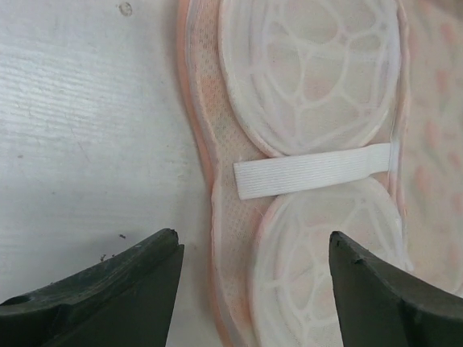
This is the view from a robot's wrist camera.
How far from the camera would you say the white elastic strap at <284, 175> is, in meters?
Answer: 0.219 meters
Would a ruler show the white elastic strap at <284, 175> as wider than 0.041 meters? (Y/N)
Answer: N
